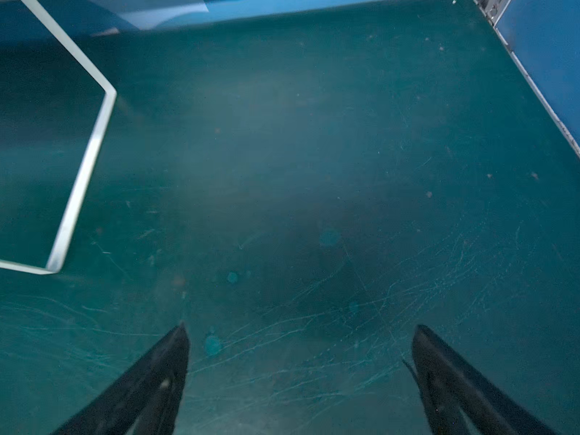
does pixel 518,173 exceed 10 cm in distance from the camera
Yes
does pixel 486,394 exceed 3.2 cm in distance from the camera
Yes
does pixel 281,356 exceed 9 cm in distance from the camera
Yes
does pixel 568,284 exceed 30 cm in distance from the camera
No
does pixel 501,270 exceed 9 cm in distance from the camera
Yes
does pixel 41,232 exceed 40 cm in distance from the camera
No
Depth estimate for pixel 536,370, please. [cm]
16.5
